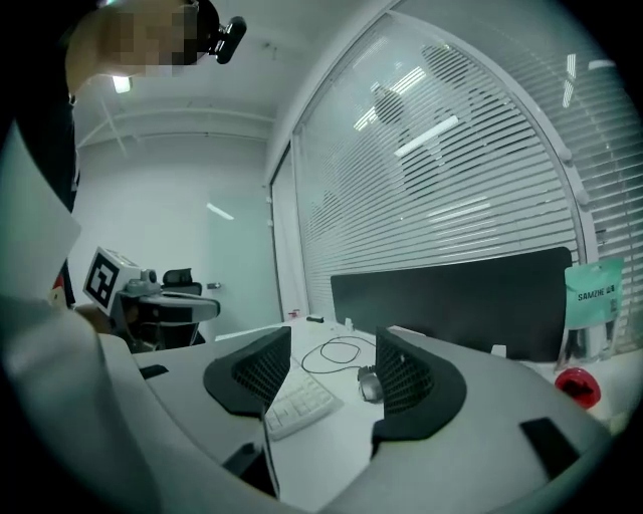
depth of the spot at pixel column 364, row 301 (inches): 21.8
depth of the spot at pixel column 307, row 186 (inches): 41.1
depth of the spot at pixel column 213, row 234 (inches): 65.8
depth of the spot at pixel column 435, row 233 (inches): 15.4
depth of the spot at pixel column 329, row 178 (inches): 32.6
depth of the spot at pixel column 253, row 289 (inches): 71.1
